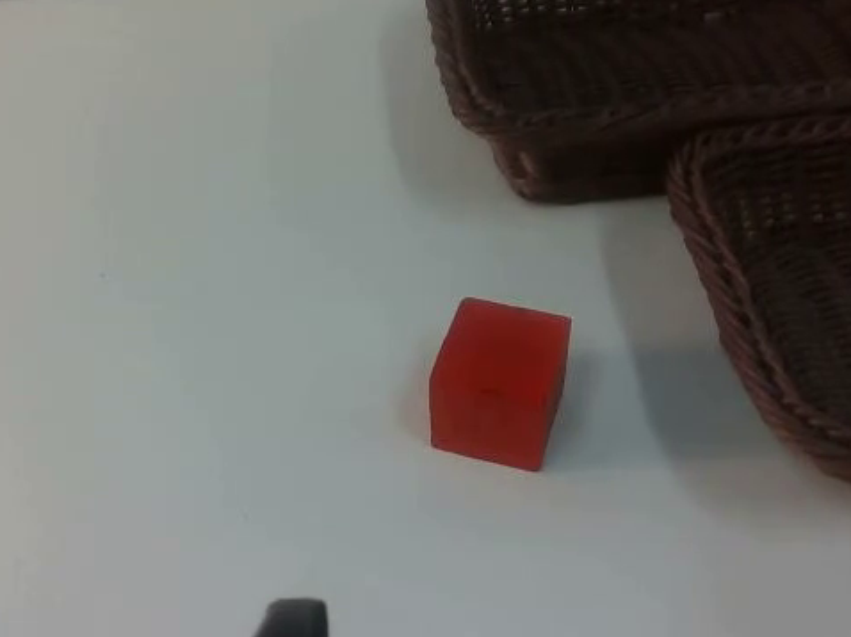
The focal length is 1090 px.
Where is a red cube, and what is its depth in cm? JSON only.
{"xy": [499, 369], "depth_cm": 43.8}
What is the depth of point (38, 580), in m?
0.45
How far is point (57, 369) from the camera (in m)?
0.52
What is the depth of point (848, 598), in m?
0.41
